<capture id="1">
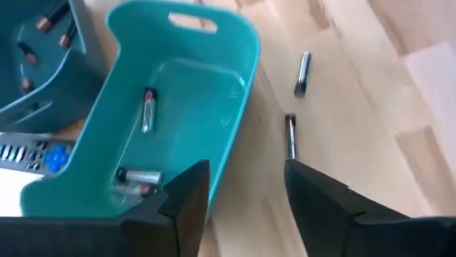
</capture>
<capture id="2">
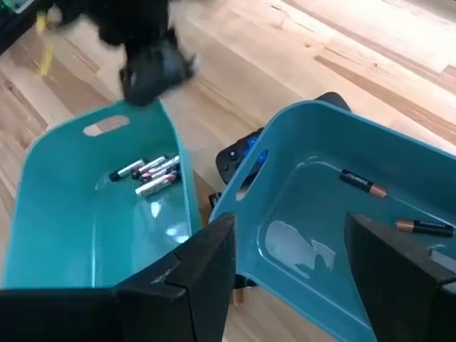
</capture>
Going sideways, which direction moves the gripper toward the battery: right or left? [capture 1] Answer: left
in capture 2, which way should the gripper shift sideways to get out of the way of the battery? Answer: left
